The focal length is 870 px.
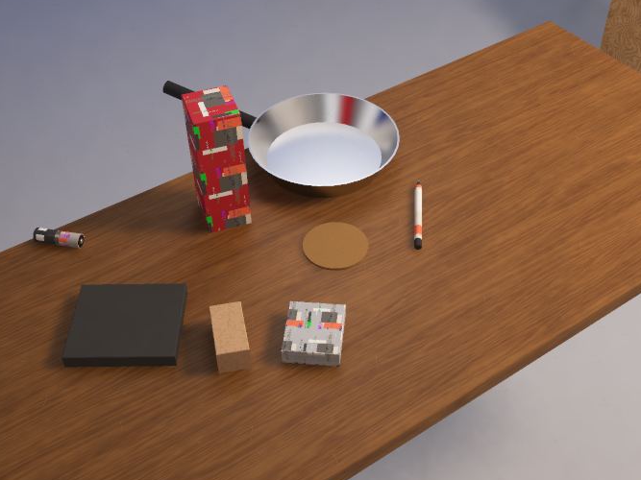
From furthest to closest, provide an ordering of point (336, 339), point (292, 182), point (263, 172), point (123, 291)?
1. point (263, 172)
2. point (292, 182)
3. point (123, 291)
4. point (336, 339)

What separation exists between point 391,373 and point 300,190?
35.3 centimetres

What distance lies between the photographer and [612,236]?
1.26 m

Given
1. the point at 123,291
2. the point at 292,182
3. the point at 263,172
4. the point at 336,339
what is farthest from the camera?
the point at 263,172

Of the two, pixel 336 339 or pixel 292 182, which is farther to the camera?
pixel 292 182

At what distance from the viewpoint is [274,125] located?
1431 mm

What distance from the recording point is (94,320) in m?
1.14

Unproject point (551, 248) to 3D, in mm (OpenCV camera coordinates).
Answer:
(332, 12, 1245)

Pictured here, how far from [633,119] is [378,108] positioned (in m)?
0.44

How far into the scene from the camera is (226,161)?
3.937 feet

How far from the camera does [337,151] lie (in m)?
1.41

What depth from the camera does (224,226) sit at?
1.28 metres

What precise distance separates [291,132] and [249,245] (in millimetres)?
267

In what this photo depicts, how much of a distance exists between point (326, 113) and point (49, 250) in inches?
19.83

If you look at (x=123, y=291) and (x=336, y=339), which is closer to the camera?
(x=336, y=339)

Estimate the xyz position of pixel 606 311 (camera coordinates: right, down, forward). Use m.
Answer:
(0.392, 0.098, 1.183)

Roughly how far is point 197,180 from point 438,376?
1.473ft

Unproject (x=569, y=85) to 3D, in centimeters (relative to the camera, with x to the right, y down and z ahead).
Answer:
(44.3, -27.4, 153.4)

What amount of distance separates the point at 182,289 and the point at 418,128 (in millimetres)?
517

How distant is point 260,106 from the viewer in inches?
115.15

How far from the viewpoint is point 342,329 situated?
1.11m

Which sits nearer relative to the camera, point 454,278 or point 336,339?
point 336,339

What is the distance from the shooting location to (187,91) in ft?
4.67
